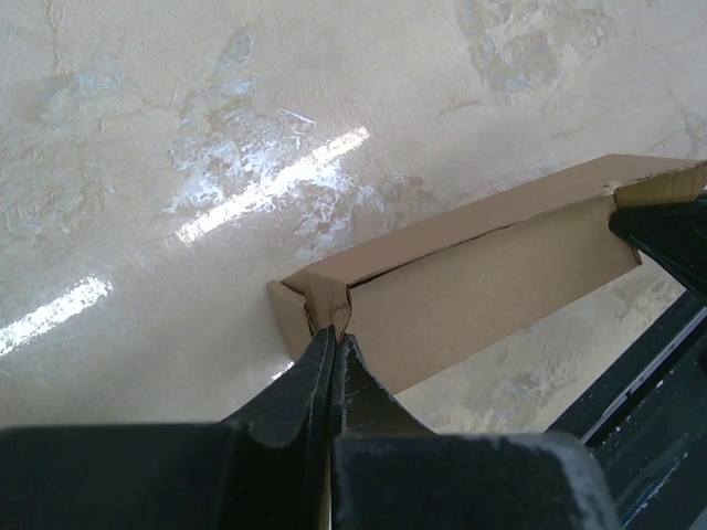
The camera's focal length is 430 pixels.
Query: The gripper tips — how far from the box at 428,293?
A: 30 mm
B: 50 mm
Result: B
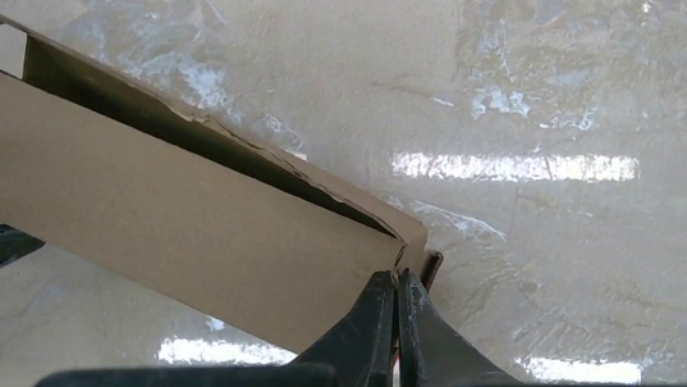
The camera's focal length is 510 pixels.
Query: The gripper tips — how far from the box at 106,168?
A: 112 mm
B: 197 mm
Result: A
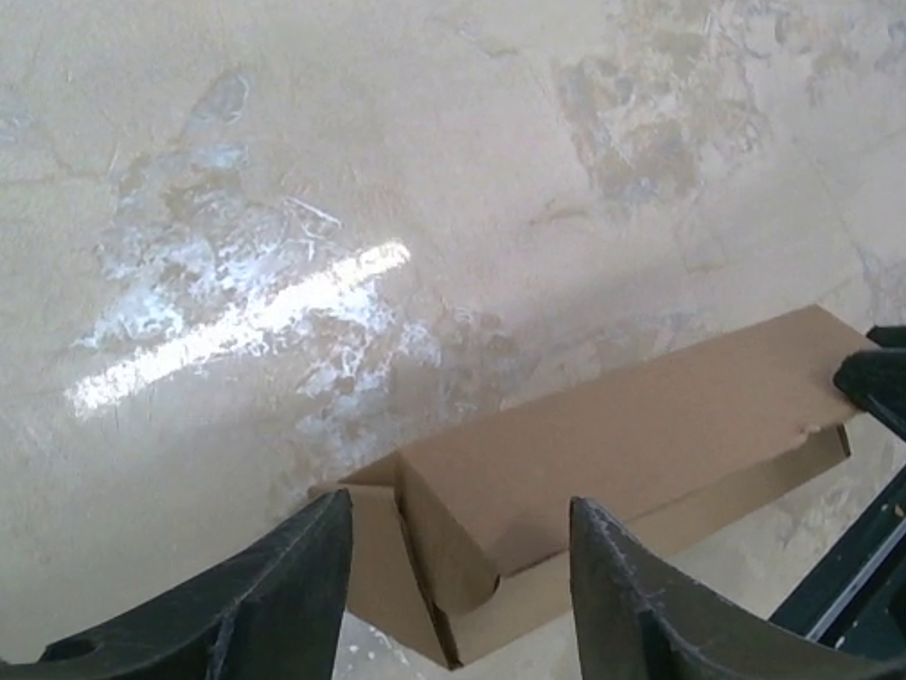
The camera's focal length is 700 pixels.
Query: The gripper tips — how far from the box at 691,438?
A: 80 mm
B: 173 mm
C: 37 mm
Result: A
